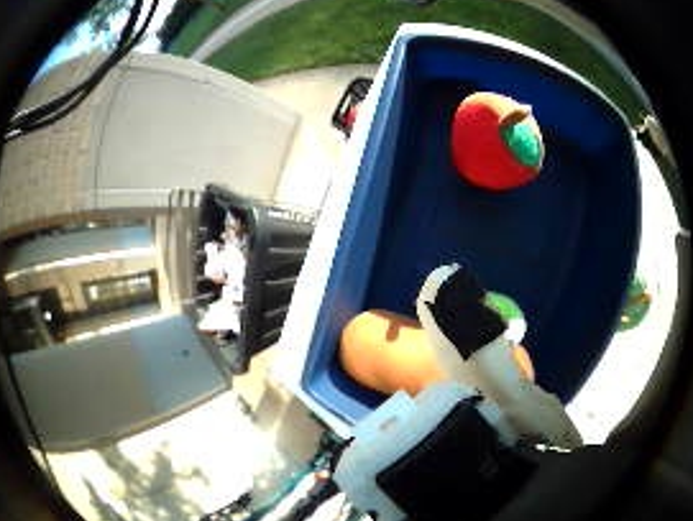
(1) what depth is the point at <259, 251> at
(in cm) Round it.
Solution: Its depth is about 37 cm.
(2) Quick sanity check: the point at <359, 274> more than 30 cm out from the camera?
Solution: nope
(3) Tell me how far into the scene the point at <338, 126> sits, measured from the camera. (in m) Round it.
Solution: About 0.83 m.
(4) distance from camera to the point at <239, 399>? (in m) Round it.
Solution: 2.28 m from the camera.
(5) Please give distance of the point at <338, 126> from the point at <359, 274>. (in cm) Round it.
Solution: Around 93 cm.
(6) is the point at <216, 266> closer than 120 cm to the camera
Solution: yep
